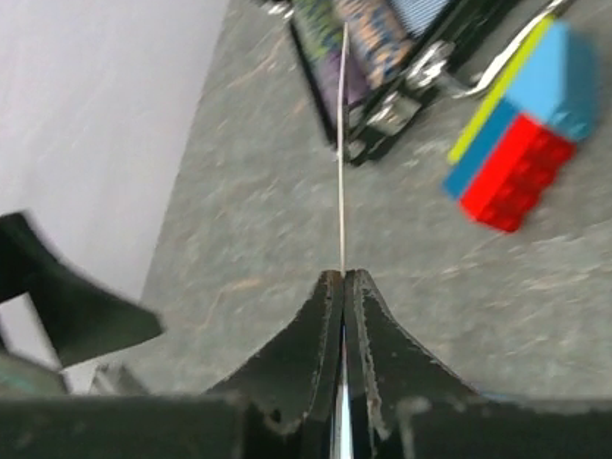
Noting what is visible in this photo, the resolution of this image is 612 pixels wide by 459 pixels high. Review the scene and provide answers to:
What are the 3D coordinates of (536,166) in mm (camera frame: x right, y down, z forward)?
(124, -34, 331)

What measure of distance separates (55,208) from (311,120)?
419 millimetres

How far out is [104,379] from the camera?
2.800 feet

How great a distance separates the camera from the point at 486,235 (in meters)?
0.372

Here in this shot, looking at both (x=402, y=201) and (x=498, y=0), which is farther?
(x=402, y=201)

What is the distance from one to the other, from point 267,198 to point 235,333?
0.130 m

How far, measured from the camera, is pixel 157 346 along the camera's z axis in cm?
74.3

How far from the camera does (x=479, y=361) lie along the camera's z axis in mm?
355

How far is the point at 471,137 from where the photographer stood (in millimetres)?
359

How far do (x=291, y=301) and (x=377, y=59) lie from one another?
21.4 centimetres

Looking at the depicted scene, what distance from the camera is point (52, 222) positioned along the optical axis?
0.832 m

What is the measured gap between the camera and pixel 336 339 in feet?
0.328

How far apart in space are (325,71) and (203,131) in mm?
335

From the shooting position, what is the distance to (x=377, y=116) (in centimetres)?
43.1

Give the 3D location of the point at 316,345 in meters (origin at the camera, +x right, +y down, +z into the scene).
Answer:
(0.002, 0.017, 0.096)

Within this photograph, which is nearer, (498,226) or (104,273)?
(498,226)

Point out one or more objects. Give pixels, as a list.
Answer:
- credit card (342, 148)

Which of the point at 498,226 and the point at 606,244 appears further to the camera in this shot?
the point at 498,226
